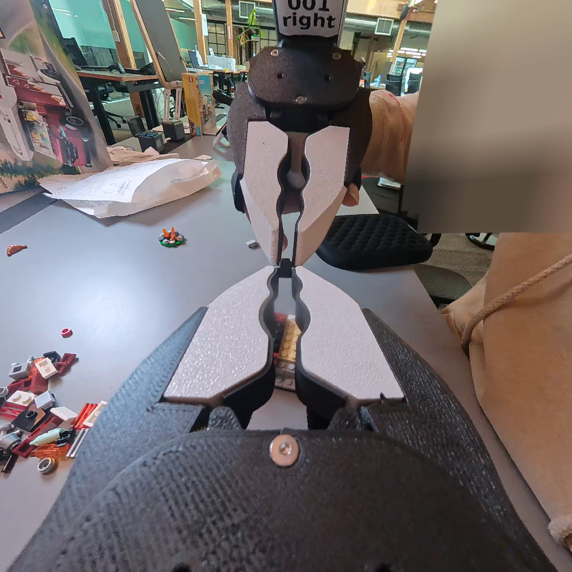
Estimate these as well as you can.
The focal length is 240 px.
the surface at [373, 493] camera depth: 0.044 m
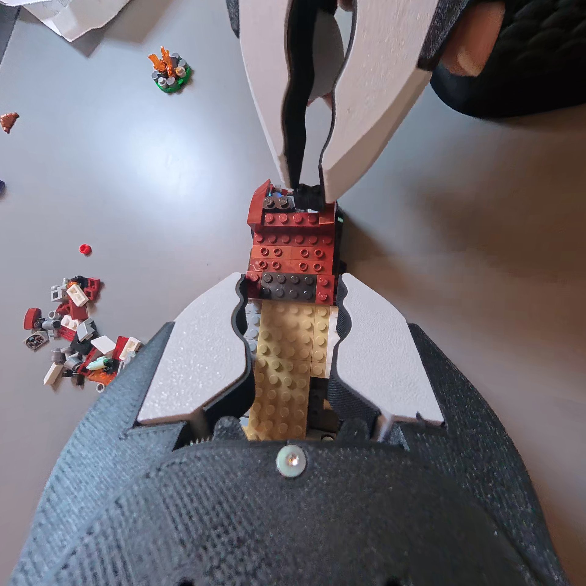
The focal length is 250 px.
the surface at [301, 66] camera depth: 0.091 m
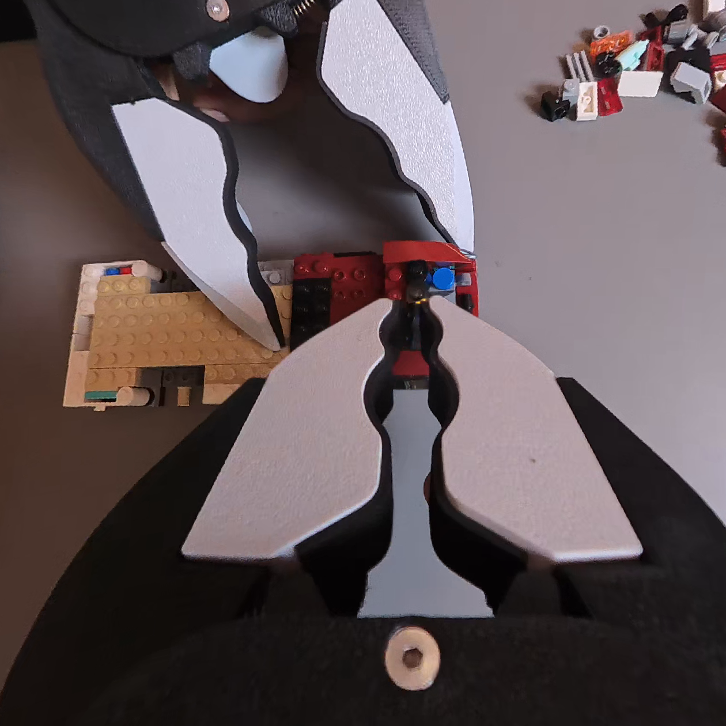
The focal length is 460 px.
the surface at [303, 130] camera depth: 0.224 m
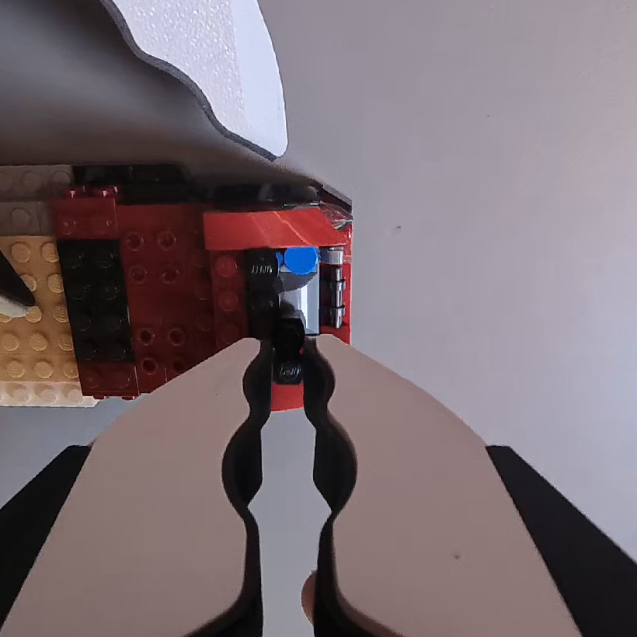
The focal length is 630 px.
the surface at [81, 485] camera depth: 0.085 m
